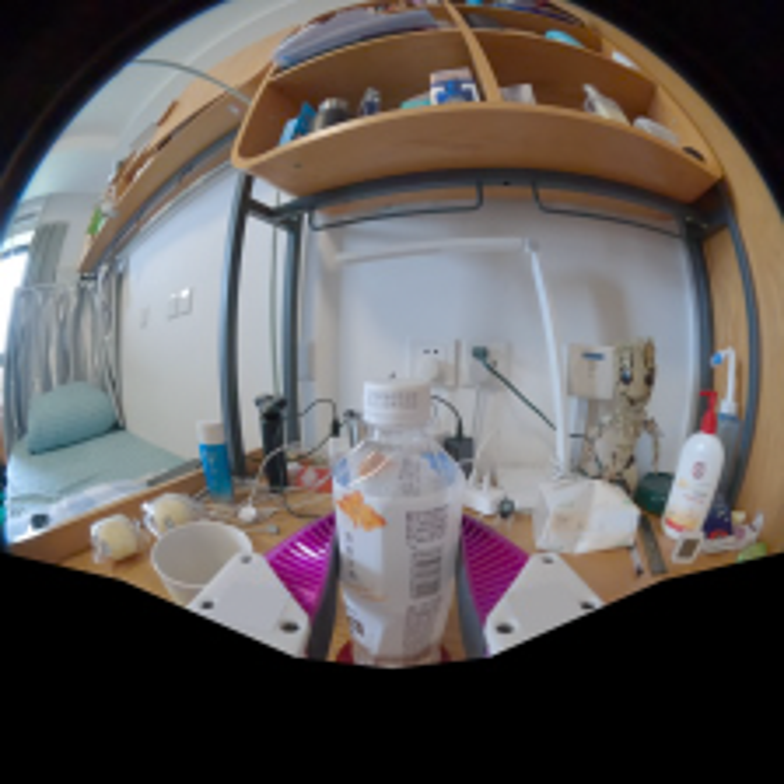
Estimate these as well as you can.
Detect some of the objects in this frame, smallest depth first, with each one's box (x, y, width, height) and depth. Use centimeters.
white cup: [150, 522, 102, 84], 18.3 cm
white tissue pack: [532, 480, 108, 73], 27.8 cm
robot figurine: [581, 340, 81, 154], 35.6 cm
blue bottle: [196, 420, 38, 80], 36.4 cm
white power strip: [462, 486, 42, 28], 38.9 cm
wall socket: [458, 340, 53, 48], 51.5 cm
wall socket: [410, 340, 48, 48], 53.7 cm

